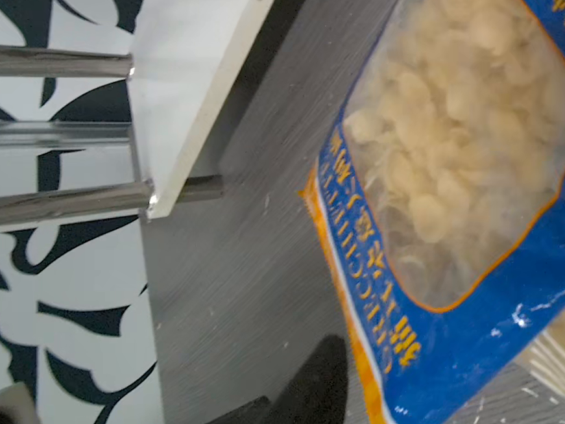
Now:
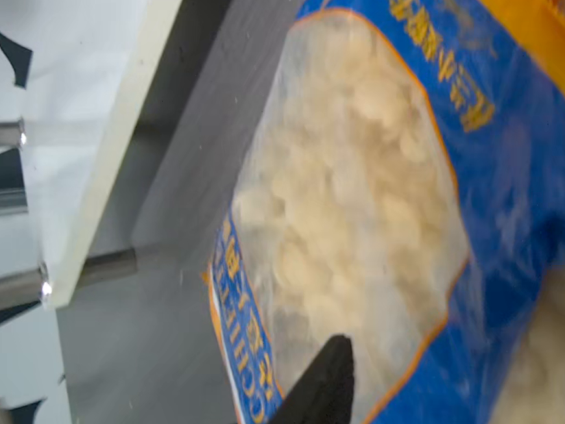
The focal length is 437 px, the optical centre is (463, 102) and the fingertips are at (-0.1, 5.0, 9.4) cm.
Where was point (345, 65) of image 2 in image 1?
[462, 0]
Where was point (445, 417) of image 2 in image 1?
[554, 270]
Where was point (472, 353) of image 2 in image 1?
out of view
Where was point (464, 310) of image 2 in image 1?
out of view
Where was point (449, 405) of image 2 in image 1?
[559, 261]
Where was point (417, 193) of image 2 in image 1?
[522, 107]
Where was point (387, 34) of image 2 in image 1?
out of view
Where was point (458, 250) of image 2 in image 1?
out of view
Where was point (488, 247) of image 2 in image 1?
out of view
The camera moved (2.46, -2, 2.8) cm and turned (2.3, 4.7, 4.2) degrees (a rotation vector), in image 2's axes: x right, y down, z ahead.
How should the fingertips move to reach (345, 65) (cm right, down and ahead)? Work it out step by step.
Match in image 1: (462, 0)
Lens distortion: small
Corrected for the turn = (462, 0) rotated by (-2.3, -4.7, -4.2) degrees = (419, 20)
Shift in x = 419 − 345 = 74 px
Pixels from centre = 419 − 463 = -44 px
Depth = (focal length × move right − pixels from centre × move ahead) / shift = (437 × 2.46 − (-44) × 2.8) / 74 = (1075.02 − (-123.2)) / 74 = 1198.22 / 74 = 16.2 cm
Right of the camera = (x − centre x) × depth / focal length = (345 − 463) × 16.2 / 437 = -4.4 cm
Down from the camera = (y − centre y) × depth / focal length = (65 − 102) × 16.2 / 437 = -1.4 cm
From the fingertips = (right, down, depth) − fingertips = (-4.4, -1.4, 16.2) − (-0.1, 5.0, 9.4) = (-4.3, -6.4, 6.8) cm
If I closed now, would that point be between the fingertips? no
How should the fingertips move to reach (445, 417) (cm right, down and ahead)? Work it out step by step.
Match in image 1: (554, 270)
Lens distortion: small
Corrected for the turn = (554, 270) rotated by (-2.3, -4.7, -4.2) degrees = (531, 282)
Shift in y = 282 − 417 = -135 px
Pixels from centre = 282 − 102 = 180 px
Depth = (focal length × move down − pixels from centre × move ahead) / shift = (437 × (-2) − 180 × 2.8) / (-135) = (-874 − 504) / (-135) = -1378 / (-135) = 10.2 cm
Right of the camera ≈ -0.4 cm
Down from the camera ≈ 6.9 cm
From the fingertips = (right, down, depth) − fingertips = (-0.4, 6.9, 10.2) − (-0.1, 5.0, 9.4) = (-0.3, 1.9, 0.8) cm
If I closed now, would that point be between the fingertips? no
